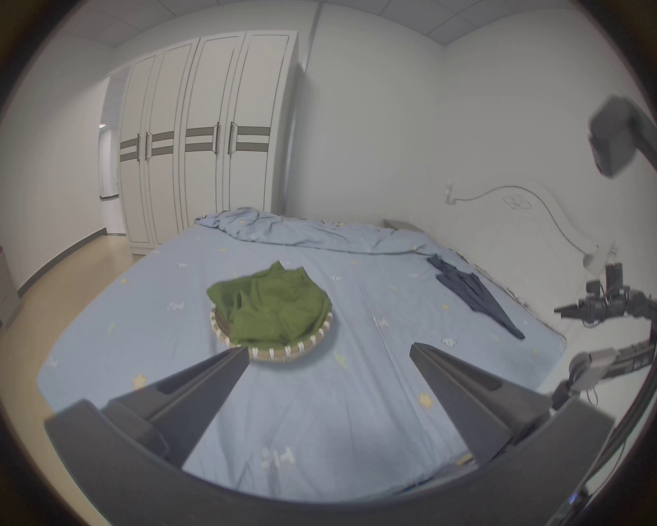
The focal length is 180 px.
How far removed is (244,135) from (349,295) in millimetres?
1304

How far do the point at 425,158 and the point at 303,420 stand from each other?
94.61 inches

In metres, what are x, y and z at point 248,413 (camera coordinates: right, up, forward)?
(-0.135, -0.257, 0.228)

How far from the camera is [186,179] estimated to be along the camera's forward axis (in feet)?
3.574

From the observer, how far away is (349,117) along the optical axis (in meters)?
1.450

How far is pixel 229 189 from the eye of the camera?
3.933ft

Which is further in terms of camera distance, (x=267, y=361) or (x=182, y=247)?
(x=182, y=247)

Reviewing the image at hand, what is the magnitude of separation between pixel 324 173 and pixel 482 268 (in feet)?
5.416

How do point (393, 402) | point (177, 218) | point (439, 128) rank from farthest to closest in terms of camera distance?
1. point (439, 128)
2. point (177, 218)
3. point (393, 402)

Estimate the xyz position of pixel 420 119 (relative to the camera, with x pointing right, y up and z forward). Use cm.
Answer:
(101.4, 158.1, 148.0)

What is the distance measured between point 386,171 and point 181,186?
1972 millimetres

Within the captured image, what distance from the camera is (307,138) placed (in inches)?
59.64

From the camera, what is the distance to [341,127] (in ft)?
4.909

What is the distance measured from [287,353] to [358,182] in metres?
1.858

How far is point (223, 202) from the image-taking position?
1238 mm

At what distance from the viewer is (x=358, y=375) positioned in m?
0.334

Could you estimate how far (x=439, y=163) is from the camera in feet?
4.962

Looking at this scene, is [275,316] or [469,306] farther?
[469,306]

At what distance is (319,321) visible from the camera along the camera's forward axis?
0.366 metres

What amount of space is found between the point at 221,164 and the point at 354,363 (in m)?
1.483

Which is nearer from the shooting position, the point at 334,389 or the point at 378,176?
the point at 334,389

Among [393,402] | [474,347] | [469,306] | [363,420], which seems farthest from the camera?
[469,306]

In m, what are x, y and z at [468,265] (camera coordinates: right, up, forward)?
(1.038, -0.018, 1.094)
